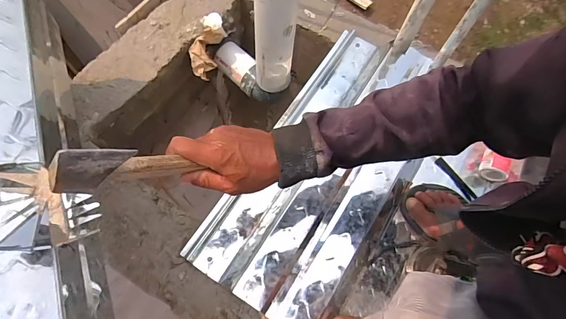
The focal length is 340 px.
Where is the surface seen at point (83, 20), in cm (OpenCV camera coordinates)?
(-90.6, -63.0, 156.0)

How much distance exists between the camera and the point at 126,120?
2.420ft

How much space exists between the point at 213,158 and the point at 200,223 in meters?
0.30

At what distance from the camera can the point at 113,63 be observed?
0.73 metres

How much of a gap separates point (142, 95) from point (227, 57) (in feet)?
0.72

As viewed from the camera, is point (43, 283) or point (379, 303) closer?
point (43, 283)

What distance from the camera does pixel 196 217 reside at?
24.52 inches

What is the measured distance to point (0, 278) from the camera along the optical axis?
283 mm

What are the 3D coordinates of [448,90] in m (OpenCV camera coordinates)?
(0.172, -0.072, 0.357)

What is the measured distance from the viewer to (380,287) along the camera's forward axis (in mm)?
599

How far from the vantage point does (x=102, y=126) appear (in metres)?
0.69

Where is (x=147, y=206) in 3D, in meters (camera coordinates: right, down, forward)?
(-0.246, 0.085, 0.626)

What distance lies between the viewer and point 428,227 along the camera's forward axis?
599 millimetres

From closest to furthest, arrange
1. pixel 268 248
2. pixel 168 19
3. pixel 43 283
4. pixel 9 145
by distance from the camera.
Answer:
1. pixel 43 283
2. pixel 9 145
3. pixel 268 248
4. pixel 168 19

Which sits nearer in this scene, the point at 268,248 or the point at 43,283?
the point at 43,283

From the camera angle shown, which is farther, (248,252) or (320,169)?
(248,252)

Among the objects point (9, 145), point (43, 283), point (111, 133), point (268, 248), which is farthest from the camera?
point (111, 133)

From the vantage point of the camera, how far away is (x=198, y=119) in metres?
1.05

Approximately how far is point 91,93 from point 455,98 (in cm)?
67.8

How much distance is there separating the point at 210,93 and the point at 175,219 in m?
0.52

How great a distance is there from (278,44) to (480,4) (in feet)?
1.12

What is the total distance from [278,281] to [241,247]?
0.316 ft

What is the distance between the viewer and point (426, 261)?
58.7 centimetres
